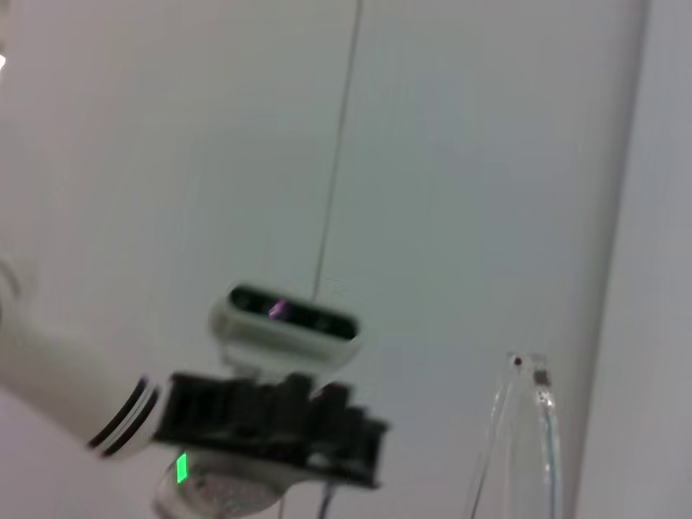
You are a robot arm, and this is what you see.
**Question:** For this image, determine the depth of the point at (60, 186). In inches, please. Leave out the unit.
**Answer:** 29

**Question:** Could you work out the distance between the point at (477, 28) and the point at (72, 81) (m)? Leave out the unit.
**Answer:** 0.49

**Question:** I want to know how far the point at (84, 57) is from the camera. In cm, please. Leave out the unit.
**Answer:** 74

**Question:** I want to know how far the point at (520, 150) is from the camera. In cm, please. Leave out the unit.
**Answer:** 86

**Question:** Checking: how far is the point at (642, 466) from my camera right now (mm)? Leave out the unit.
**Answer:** 720

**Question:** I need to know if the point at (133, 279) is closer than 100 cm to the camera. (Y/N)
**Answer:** Y

